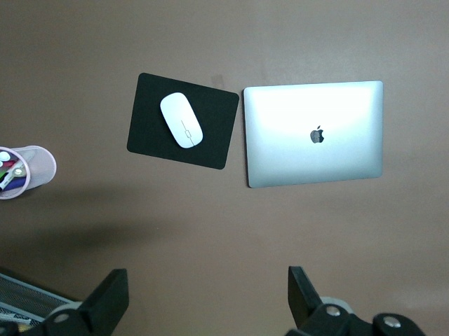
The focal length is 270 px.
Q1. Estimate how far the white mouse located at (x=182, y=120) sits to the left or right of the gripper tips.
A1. left by 78 millimeters

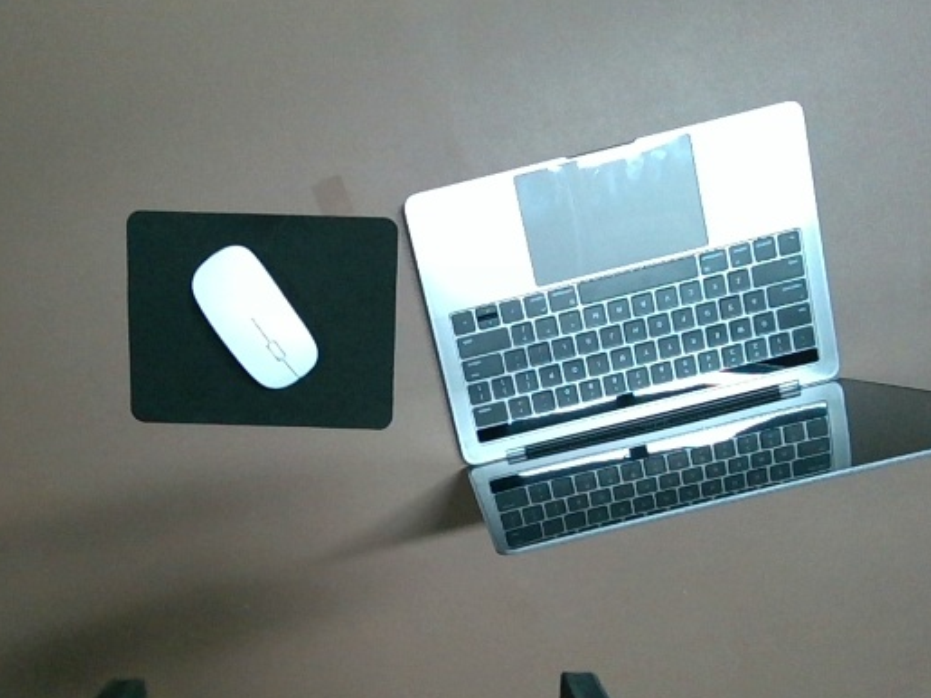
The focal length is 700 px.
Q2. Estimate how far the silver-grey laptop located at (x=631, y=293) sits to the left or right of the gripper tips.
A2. right by 184 millimeters

